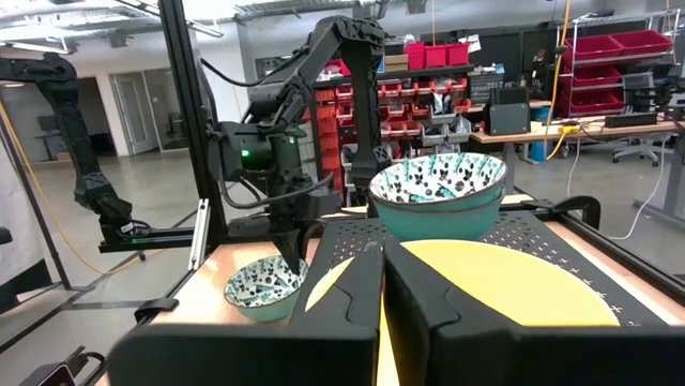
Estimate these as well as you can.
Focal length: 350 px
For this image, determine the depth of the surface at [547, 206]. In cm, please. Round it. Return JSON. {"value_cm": 71}
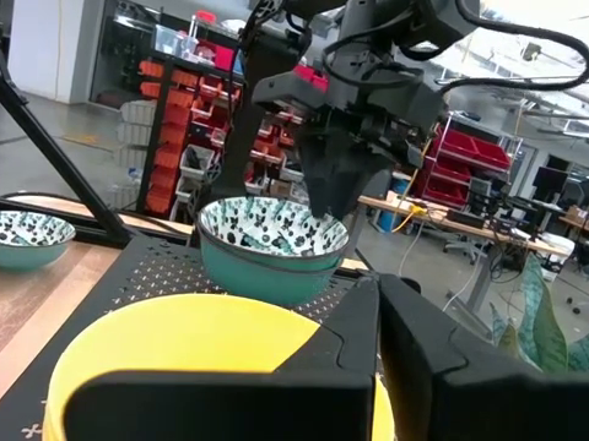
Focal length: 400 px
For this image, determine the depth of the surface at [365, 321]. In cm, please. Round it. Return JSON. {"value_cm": 7}
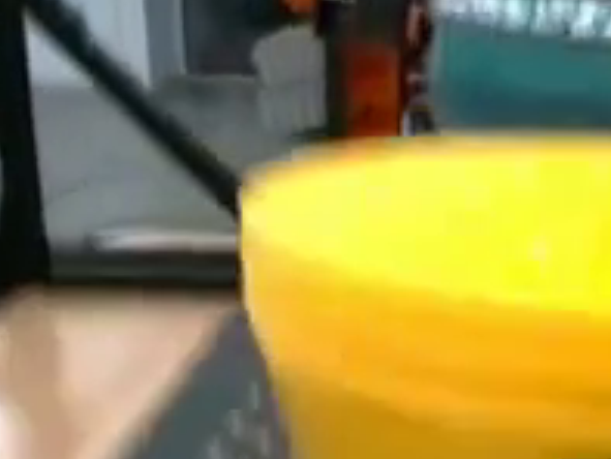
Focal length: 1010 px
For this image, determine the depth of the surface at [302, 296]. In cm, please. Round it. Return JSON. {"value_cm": 13}
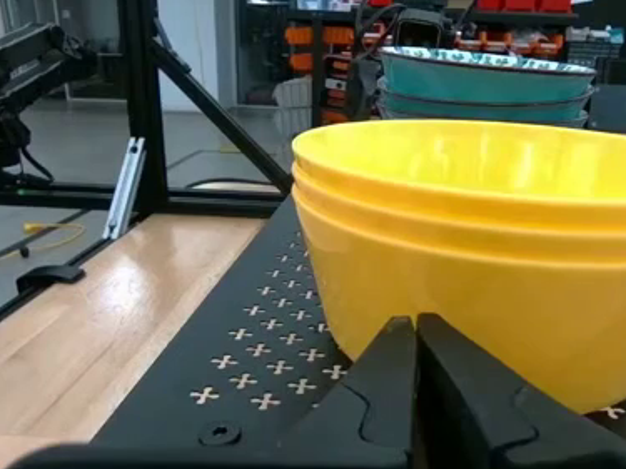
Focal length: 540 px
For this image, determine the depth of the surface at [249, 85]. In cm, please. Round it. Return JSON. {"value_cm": 534}
